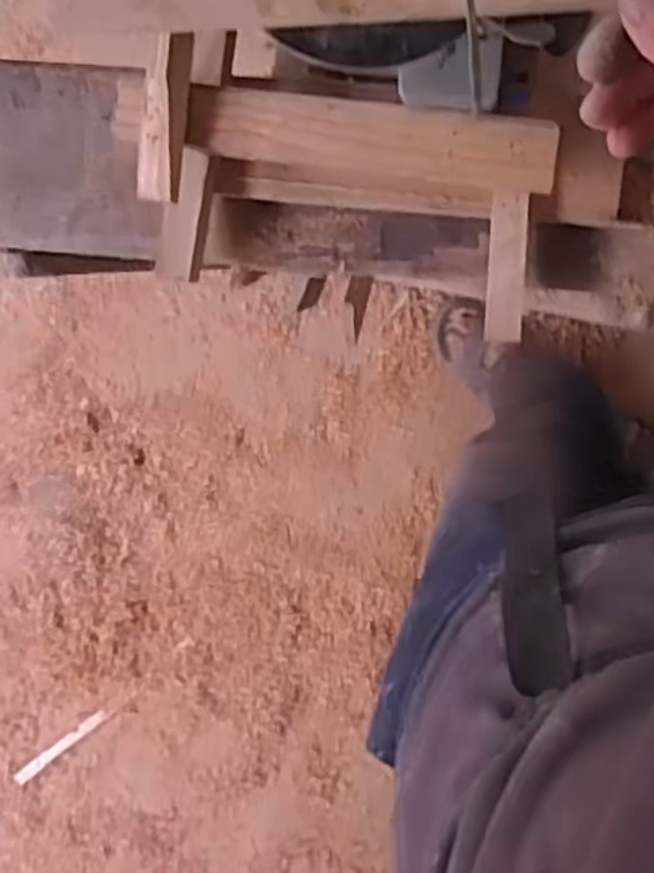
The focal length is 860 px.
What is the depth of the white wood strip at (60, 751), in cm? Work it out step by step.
Endpoints: (14, 784), (106, 712)
Physical size ≈ 18.1 cm
Size in pixels = sqrt((106 - 14)^2 + (784 - 712)^2) = 117 px
Depth = focal length * physical size / size in pixels = 860 * 18.1 / 117 = 133.0 cm
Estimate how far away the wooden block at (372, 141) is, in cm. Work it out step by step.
Endpoints: (187, 125), (555, 165)
Physical size ≈ 24.8 cm
Size in pixels = sqrt((555 - 187)^2 + (165 - 125)^2) = 370 px
Depth = focal length * physical size / size in pixels = 860 * 24.8 / 370 = 57.6 cm
